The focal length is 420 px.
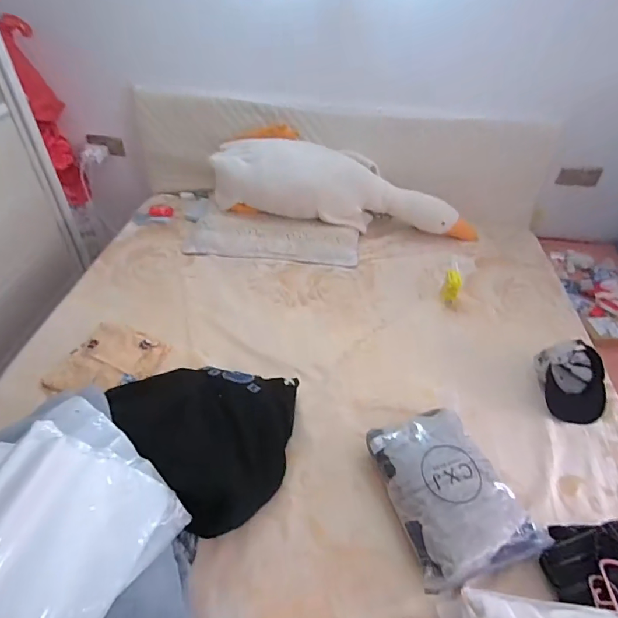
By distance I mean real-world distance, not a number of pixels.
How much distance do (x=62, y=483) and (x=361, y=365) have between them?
82.8cm

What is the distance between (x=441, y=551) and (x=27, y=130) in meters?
2.034

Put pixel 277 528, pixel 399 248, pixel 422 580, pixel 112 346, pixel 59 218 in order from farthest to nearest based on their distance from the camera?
pixel 59 218
pixel 399 248
pixel 112 346
pixel 277 528
pixel 422 580

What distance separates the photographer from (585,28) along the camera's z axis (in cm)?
185.4

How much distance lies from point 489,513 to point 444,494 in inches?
3.63

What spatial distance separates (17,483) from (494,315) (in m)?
1.431

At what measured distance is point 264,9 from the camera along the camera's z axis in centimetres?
216.6

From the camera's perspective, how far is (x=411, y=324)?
1428 millimetres

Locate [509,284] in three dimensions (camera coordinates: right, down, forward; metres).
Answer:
(0.771, -0.095, 1.625)

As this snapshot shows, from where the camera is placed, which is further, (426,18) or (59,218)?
(426,18)

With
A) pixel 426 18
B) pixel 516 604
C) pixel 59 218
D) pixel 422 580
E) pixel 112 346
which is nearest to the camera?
pixel 516 604

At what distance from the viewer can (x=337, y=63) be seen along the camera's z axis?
2.467 meters

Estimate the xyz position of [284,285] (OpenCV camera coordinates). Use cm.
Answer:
(-9.2, -8.8, 157.0)

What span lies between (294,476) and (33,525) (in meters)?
0.545

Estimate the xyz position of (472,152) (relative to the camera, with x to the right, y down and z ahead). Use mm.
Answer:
(679, -650, 1751)

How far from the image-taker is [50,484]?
0.748 m

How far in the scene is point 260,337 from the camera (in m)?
1.376

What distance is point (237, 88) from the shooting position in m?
2.444

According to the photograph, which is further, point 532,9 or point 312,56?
point 312,56

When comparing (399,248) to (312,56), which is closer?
(399,248)

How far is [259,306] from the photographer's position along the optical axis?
1478mm

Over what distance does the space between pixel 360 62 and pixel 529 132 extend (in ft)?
3.908

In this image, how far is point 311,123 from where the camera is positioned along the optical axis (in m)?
1.849
